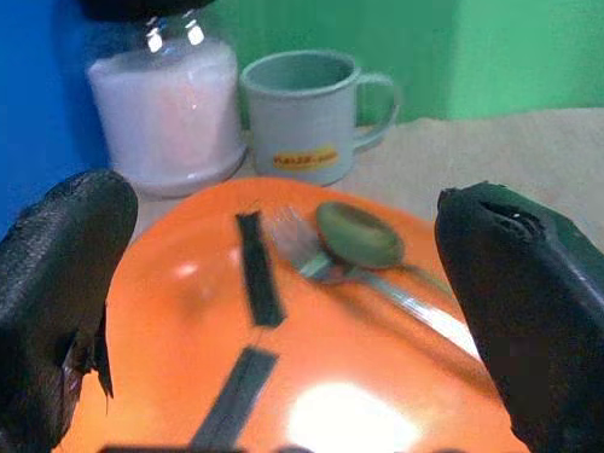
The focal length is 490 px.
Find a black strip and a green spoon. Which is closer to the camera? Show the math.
Black strip: pixel (219, 431), depth ≈ 21.0 cm
Green spoon: pixel (355, 234), depth ≈ 28.3 cm
Compare the depths: 21.0 < 28.3
Closer to the camera: black strip
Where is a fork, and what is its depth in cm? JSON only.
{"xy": [296, 240], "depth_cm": 30.2}
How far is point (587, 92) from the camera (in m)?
0.42
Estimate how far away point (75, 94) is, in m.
0.34
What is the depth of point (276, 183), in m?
0.34
